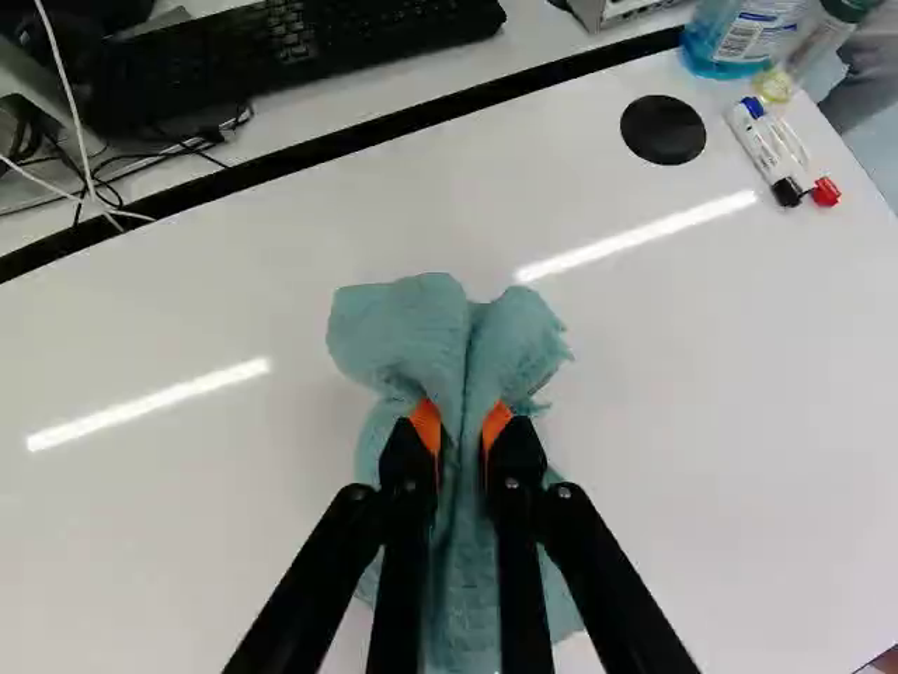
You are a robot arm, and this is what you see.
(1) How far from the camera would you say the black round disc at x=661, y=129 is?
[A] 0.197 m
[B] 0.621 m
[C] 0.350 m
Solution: C
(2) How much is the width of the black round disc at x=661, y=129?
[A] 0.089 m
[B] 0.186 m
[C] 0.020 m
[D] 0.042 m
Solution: A
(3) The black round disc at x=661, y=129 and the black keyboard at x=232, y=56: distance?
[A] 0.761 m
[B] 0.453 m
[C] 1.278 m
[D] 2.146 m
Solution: B
